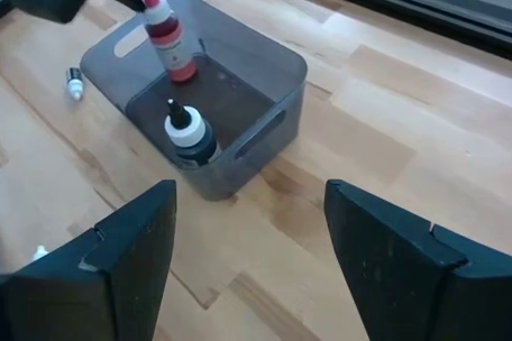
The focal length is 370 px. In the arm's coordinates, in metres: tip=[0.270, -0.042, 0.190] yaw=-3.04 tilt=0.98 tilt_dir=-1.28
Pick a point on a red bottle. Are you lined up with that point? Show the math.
Red bottle: at (164, 30)
Spot straight below the gripper: (310, 309)
Gap right in the picture ≈ -0.107 m
Gap up in the picture ≈ 0.244 m
Picture right, in the arm's axes = (cos(yaw), sin(yaw)) = (cos(-3.04), sin(-3.04)) = (-0.995, -0.101)
Picture up, in the arm's axes = (-sin(yaw), cos(yaw)) = (0.101, -0.995)
Move = gap right × picture right + gap up × picture up = -0.107 × (-0.995, -0.101) + 0.244 × (0.101, -0.995) = (0.131, -0.232) m
Goal = tip + move = (0.270, -0.042) + (0.131, -0.232) = (0.401, -0.274) m
Length of the move = √(0.131² + (-0.232)²) = 0.266 m
Lined up (within 0.02 m)? 0.266 ≥ 0.02, so no
